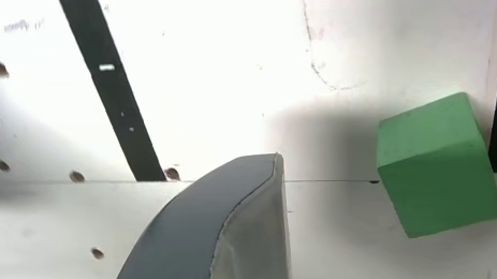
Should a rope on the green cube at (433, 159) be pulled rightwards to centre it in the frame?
no

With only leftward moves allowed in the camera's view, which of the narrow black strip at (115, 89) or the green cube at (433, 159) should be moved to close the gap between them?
the green cube

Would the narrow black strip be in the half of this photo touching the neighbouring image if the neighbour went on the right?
no

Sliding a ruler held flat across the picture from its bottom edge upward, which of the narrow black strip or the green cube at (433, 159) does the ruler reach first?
the green cube

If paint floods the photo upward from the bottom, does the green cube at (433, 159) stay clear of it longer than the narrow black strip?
no

